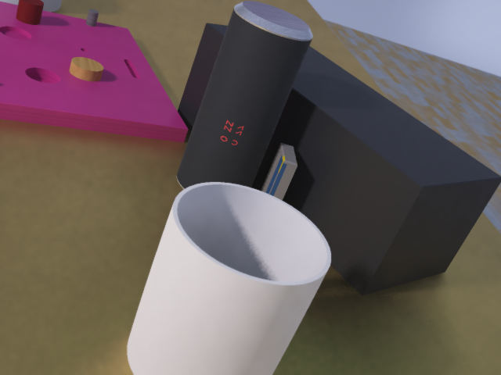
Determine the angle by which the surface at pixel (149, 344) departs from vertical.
1 deg.

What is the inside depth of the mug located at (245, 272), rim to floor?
7.9 centimetres.

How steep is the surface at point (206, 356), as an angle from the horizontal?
89 deg.

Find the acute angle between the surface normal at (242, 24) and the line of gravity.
90 deg.

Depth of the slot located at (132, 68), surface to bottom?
0.5 centimetres.

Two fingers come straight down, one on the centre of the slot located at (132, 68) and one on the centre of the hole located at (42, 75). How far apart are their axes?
9.6 centimetres.

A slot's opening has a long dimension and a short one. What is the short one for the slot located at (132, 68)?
0.7 centimetres.

